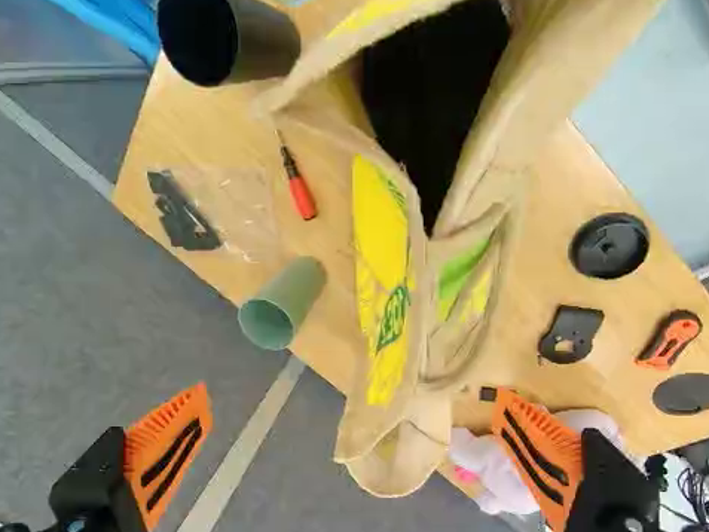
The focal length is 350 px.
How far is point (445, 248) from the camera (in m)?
0.25
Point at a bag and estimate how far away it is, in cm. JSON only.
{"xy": [387, 278], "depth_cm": 45.4}
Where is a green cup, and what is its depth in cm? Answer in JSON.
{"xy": [281, 302], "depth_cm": 49.7}
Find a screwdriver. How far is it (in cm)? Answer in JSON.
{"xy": [298, 186], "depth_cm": 54.9}
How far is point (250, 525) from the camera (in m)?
0.56
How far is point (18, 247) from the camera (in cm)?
57.1
